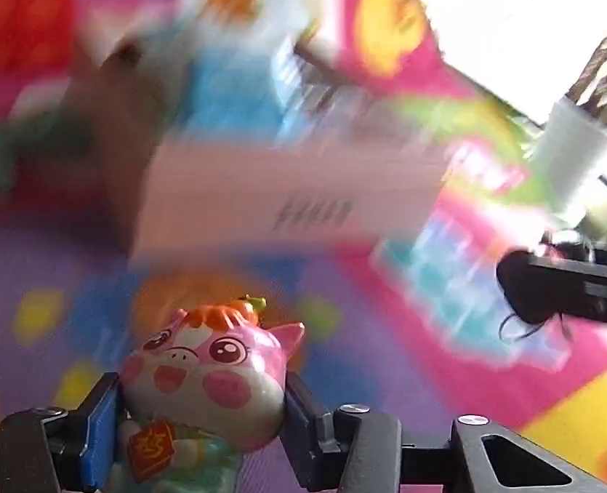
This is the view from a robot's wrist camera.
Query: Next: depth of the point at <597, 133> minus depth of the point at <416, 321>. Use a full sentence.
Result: The difference in camera distance, the point at <597, 133> minus the point at <416, 321>, is 127.9 centimetres.
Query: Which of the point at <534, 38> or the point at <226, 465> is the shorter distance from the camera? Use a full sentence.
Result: Checking the point at <534, 38> against the point at <226, 465>, the one with less depth is the point at <226, 465>.
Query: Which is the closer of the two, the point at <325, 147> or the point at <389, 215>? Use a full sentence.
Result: The nearer to the camera, of the point at <325, 147> and the point at <389, 215>, is the point at <325, 147>.
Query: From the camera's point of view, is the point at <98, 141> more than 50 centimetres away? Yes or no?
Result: No.
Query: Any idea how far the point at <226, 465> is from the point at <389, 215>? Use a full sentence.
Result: The 3D distance between the point at <226, 465> and the point at <389, 215> comes to 24.1 centimetres.
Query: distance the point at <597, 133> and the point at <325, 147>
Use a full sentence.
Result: In the real scene, the point at <597, 133> and the point at <325, 147> are separated by 165.2 centimetres, point to point.
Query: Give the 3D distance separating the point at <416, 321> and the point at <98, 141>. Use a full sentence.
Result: The vector from the point at <416, 321> to the point at <98, 141> has a length of 20.7 centimetres.
